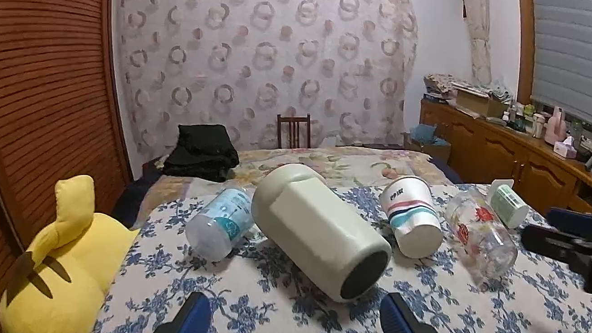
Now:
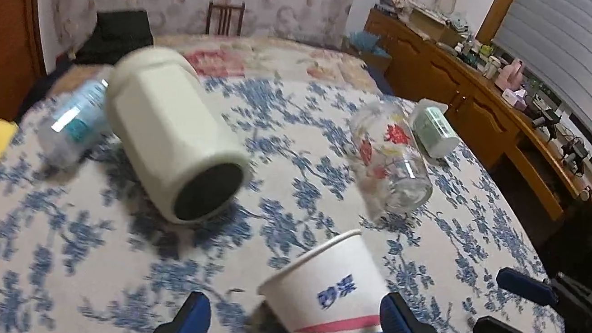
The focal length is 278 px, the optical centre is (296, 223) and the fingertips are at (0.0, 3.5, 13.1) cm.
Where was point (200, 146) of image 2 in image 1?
[360, 239]
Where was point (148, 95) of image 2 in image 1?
[306, 201]
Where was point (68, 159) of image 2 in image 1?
[221, 253]
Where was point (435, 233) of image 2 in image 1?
[525, 287]
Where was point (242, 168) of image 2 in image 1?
[388, 256]
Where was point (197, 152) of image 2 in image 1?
[359, 244]
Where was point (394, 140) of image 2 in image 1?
[483, 219]
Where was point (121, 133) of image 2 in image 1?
[278, 233]
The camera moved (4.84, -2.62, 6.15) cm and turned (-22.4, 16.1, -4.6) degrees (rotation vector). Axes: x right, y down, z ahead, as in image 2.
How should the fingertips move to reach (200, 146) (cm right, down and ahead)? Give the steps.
Same point in image 1: (360, 239)
Lens distortion: too large to triangulate
Depth ~ 15.0 cm
Right of the camera ~ -5.5 cm
Down from the camera ~ -4.5 cm
From the fingertips = (right, down, depth) - fingertips = (-5.5, -4.5, 15.0) - (0.0, 3.5, 13.1) = (-5.5, -8.0, 1.9) cm
Between the fingers? no
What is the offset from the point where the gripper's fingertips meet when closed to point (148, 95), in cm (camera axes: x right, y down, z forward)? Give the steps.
Same point in image 1: (306, 201)
Lens distortion: too large to triangulate
Depth ~ 15.5 cm
Right of the camera ~ -10.0 cm
Down from the camera ~ -8.7 cm
From the fingertips = (right, down, depth) - fingertips = (-10.0, -8.7, 15.5) - (0.0, 3.5, 13.1) = (-10.0, -12.2, 2.4) cm
Between the fingers? no
